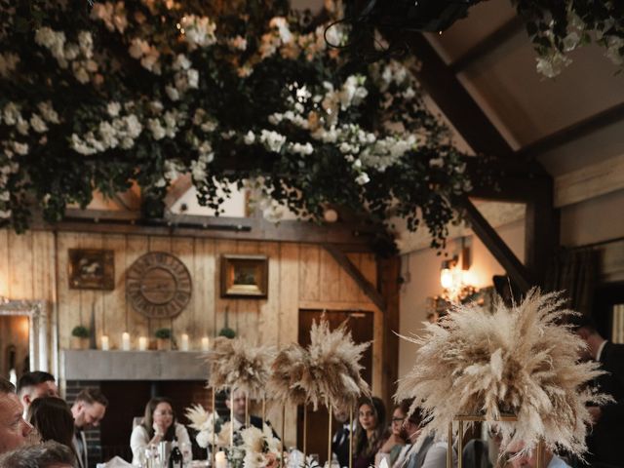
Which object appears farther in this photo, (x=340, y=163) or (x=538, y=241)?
(x=538, y=241)

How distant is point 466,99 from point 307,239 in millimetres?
3392

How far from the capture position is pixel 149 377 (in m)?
8.88

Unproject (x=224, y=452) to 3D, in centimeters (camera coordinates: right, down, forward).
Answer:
(-56, 141, 480)

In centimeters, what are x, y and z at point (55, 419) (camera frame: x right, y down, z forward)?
(-117, 85, 338)

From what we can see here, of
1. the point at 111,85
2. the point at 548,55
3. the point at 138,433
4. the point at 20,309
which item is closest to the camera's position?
the point at 548,55

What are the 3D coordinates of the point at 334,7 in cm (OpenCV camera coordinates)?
(17, -164, 537)

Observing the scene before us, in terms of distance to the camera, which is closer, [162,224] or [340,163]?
[340,163]

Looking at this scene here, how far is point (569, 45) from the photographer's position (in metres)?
2.97

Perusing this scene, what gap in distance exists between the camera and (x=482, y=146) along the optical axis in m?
6.69

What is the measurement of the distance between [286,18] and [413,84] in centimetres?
114

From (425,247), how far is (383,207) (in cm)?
339

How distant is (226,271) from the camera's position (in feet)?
31.0

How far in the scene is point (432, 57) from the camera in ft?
22.0

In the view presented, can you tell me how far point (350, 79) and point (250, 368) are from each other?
2096 mm

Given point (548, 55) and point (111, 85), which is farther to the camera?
point (111, 85)

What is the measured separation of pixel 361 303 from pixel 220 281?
1933 mm

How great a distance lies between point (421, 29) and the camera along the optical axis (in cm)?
309

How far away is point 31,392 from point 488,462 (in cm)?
286

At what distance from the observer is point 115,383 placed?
912 centimetres

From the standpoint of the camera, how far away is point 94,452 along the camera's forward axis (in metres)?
8.24

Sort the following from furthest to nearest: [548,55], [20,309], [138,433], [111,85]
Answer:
[20,309]
[138,433]
[111,85]
[548,55]

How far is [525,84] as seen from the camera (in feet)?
19.8
